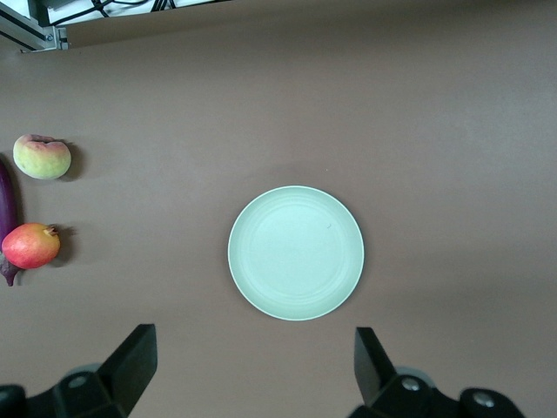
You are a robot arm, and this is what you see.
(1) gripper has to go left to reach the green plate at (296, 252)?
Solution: Nope.
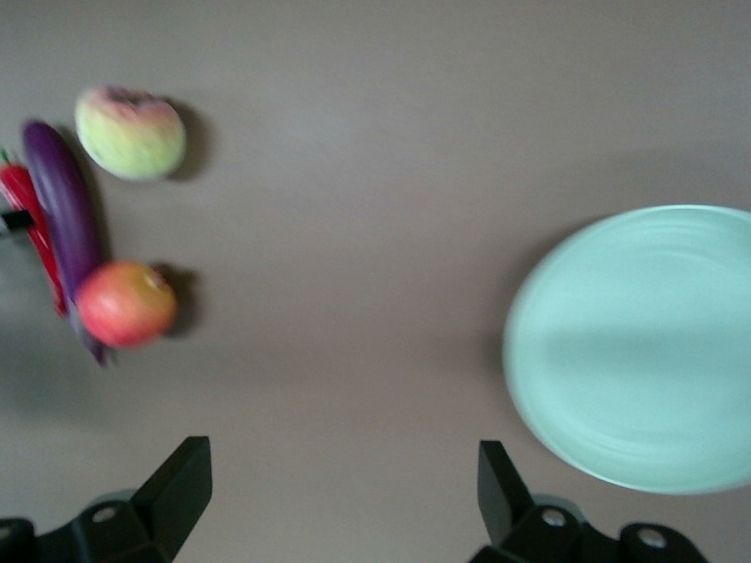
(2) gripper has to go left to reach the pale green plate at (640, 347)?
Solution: Nope.
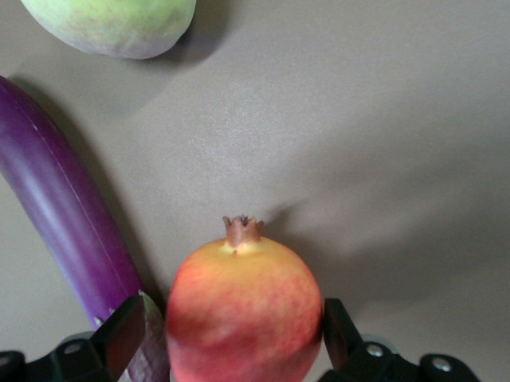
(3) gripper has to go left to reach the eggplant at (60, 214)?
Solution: Yep.
